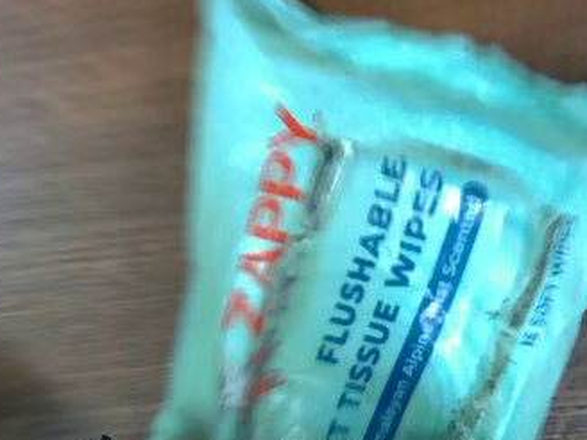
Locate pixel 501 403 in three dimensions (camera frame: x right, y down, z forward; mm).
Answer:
(34, 30, 92)

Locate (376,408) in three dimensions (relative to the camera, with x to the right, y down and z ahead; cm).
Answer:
(1.3, 3.0, 9.1)

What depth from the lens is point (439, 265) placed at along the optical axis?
8.7 centimetres

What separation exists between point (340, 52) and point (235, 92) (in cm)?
1.7

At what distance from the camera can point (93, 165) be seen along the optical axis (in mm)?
116

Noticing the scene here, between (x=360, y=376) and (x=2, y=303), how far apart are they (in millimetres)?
77

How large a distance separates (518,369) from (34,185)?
97mm

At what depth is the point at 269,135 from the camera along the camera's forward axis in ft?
0.285

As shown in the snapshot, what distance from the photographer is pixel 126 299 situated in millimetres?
118

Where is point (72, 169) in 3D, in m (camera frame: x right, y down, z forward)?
(-0.044, -0.010, 0.117)

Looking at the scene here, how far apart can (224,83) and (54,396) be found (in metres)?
0.076

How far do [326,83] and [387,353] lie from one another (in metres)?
0.042

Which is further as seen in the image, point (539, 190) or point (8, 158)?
point (8, 158)

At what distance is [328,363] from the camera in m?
0.088

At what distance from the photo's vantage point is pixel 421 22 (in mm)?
113

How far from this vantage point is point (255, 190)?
0.087 metres

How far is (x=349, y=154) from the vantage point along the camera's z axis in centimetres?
8.5

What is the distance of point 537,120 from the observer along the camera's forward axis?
9.2 centimetres

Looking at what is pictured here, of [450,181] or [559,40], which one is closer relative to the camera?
[450,181]

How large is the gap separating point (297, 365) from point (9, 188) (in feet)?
0.234
